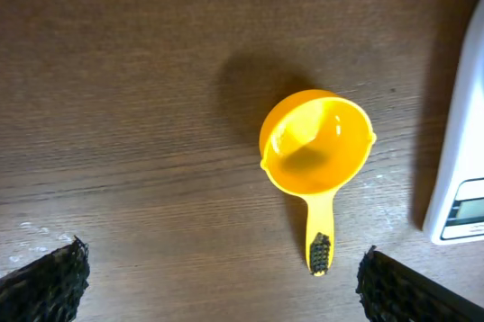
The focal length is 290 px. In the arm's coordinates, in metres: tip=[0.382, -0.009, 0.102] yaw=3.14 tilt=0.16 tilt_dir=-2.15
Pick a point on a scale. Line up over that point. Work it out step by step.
Scale: at (471, 214)
Spot straight below the gripper: (212, 159)
Offset right in the picture ≈ 0.190 m
Offset up in the picture ≈ -0.043 m
Picture right, in the arm's axes = (cos(yaw), sin(yaw)) = (cos(3.14), sin(3.14)) = (-1.000, 0.002)
Picture up, in the arm's axes = (-sin(yaw), cos(yaw)) = (-0.002, -1.000)
Move = offset right × picture right + offset up × picture up = 0.190 × (-1.000, 0.002) + (-0.043) × (-0.002, -1.000) = (-0.190, 0.043) m
Goal = tip + move = (0.382, -0.009) + (-0.190, 0.043) = (0.192, 0.034) m
Length of the move = √((-0.190)² + 0.043²) = 0.195 m
Lined up to begin with (within 0.02 m)? 0.195 ≥ 0.02, so no
